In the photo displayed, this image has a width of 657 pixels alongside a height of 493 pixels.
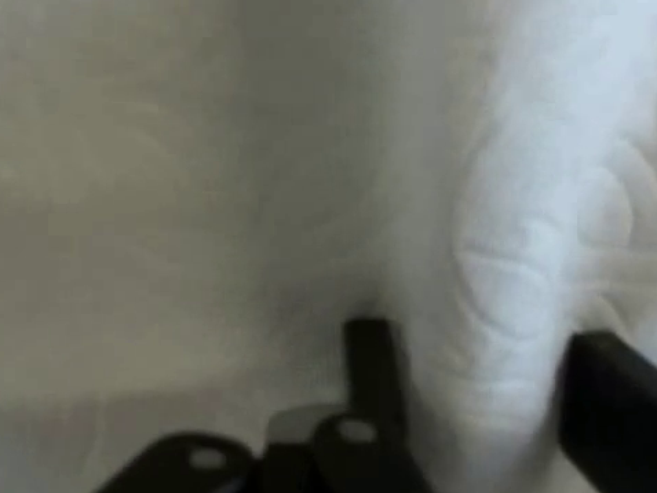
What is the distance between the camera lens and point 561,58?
130mm

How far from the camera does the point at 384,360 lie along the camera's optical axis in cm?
14.4

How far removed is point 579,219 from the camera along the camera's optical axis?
0.14 meters

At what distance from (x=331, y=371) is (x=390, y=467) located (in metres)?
0.03

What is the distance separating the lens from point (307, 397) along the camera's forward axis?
156mm

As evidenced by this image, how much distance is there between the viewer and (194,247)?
0.15 m

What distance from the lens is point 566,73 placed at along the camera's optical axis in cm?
13.1

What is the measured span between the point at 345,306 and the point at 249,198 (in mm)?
22

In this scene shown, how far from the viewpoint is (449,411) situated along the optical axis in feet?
0.49

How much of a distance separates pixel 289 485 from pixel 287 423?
17 mm

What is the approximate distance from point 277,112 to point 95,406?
0.181 ft

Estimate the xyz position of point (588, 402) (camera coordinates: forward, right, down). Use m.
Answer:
(0.147, 0.038, 0.023)

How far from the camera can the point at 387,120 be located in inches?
5.52

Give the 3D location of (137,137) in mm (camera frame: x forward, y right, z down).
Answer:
(144, -27, -16)

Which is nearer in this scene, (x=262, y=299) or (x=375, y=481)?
(x=375, y=481)

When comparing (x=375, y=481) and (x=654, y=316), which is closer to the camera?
(x=375, y=481)

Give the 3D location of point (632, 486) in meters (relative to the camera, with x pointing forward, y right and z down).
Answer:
(0.141, 0.042, 0.034)

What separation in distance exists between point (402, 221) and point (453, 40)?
27 millimetres

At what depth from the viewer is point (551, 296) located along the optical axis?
0.14 metres
